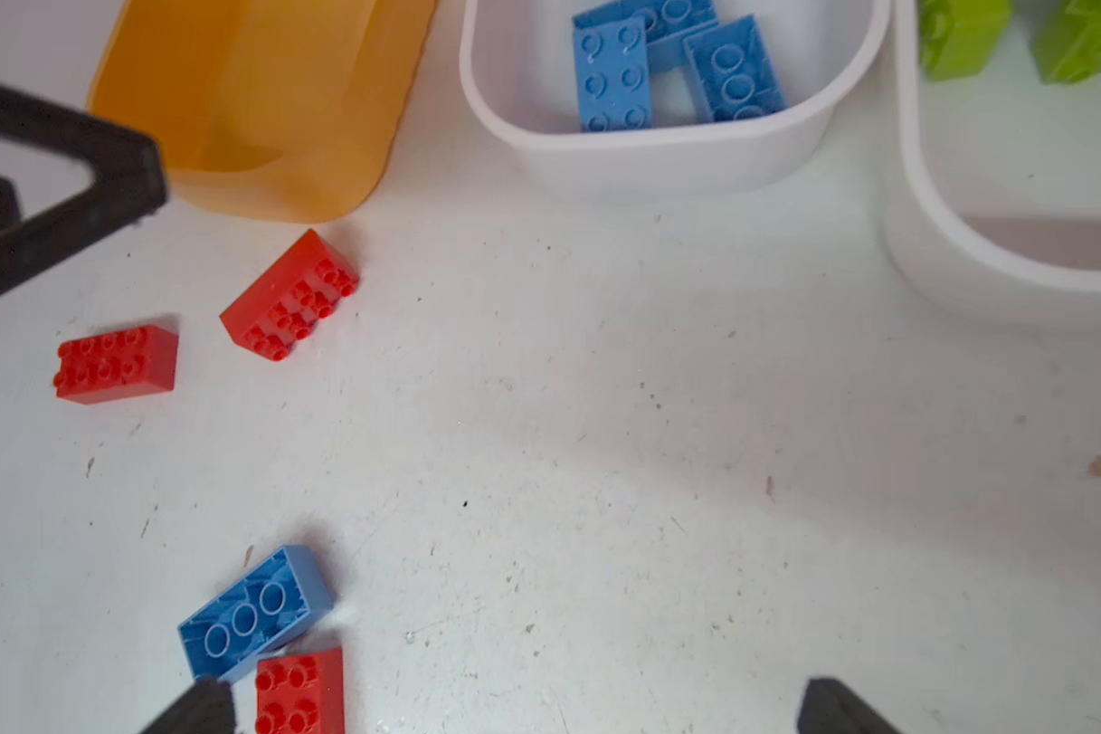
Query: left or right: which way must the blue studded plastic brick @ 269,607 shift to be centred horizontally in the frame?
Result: right
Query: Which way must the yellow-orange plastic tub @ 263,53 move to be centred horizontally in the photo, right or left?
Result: right
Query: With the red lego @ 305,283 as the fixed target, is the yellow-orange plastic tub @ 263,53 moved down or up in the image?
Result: down
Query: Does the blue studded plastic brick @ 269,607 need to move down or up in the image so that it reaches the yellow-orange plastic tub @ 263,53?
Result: up
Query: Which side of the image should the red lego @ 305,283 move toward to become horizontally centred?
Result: right
